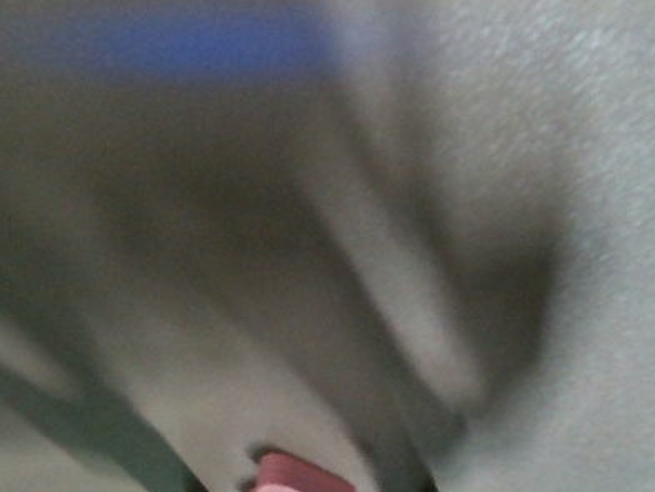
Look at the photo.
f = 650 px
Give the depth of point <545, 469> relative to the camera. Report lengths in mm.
The depth is 133 mm.
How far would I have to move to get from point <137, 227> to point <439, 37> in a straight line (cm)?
About 5.2 cm apart.
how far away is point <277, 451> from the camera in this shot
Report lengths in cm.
About 13.4 cm.
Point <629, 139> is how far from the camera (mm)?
Point <629, 139> sits about 87 mm away.
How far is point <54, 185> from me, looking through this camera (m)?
About 0.097 m.
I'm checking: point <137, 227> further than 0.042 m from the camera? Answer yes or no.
Yes.
